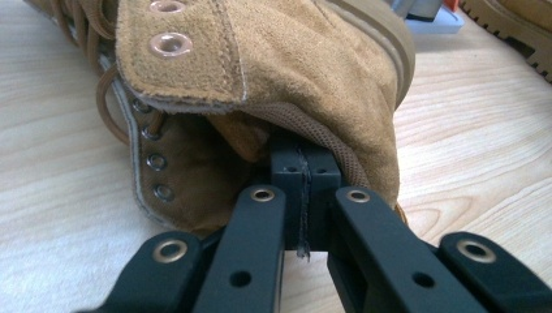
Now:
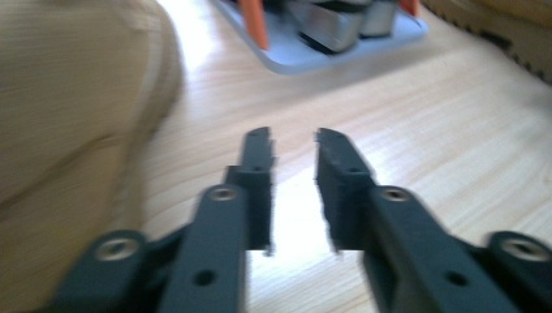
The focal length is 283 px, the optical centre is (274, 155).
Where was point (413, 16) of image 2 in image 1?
[451, 10]
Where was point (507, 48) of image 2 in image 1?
[528, 56]
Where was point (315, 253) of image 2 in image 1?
hidden
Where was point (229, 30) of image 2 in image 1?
out of view
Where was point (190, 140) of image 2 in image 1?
hidden
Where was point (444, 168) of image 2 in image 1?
[471, 133]
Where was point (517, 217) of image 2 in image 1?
[527, 181]
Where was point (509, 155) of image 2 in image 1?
[524, 137]
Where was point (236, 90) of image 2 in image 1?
hidden
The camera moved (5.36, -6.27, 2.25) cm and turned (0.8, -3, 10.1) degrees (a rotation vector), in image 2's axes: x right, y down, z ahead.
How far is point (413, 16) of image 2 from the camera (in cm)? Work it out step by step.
Same point in image 1: (451, 10)
Lens distortion: small
Without the rotation = (451, 10) rotated by (-0.8, 3, -10.1) degrees = (442, -20)
Disparity in y = -20 - 16 = -36 px
Pixels from centre = -20 - 155 = -175 px
Depth = (focal length × move down - pixels from centre × move ahead) / disparity = (283 × (-6.27) - (-175) × 2.25) / (-36) = (-1774.41 - (-393.75)) / (-36) = -1380.66 / (-36) = 38.4 cm
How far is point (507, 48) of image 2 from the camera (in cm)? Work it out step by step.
Same point in image 1: (528, 56)
Lens distortion: small
Without the rotation = (528, 56) rotated by (-0.8, 3, -10.1) degrees = (532, 10)
Disparity in y = 10 - 48 = -38 px
Pixels from centre = 10 - 155 = -145 px
Depth = (focal length × move down - pixels from centre × move ahead) / disparity = (283 × (-6.27) - (-145) × 2.25) / (-38) = (-1774.41 - (-326.25)) / (-38) = -1448.16 / (-38) = 38.1 cm
